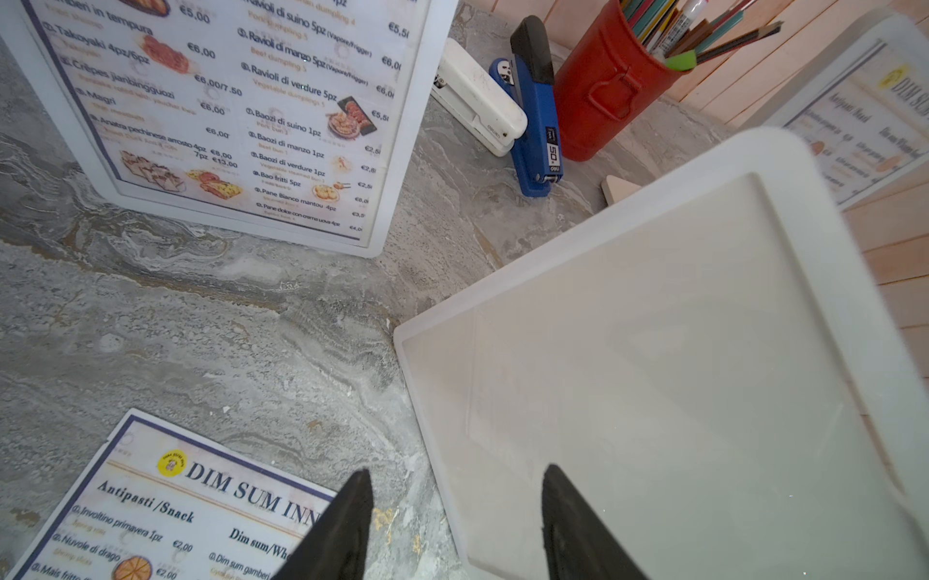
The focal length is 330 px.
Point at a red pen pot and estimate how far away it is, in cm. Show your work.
Location: (611, 79)
Endpoints: (570, 54), (630, 121)
Span in the image = √((630 − 570)² + (121 − 54)²) = 90 px
Physical span ≈ 8.1 cm
Distance = focal length × physical span / span in the image = 330 × 8.1 / 90 = 29.7 cm
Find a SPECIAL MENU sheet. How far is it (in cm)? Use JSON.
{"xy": [240, 101], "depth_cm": 15.3}
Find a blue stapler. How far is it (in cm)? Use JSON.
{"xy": [524, 77], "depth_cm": 31.0}
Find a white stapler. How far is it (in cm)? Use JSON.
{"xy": [469, 93], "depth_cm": 29.1}
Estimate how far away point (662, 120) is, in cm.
45.9
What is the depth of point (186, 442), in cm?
18.5
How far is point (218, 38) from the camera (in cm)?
13.4
